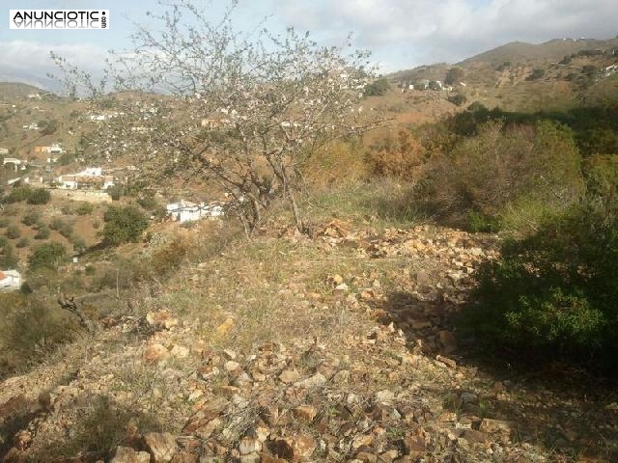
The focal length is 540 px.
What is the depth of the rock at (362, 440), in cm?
293.9
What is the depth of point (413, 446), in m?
2.854
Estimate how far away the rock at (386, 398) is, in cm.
334.4
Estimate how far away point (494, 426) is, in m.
3.029
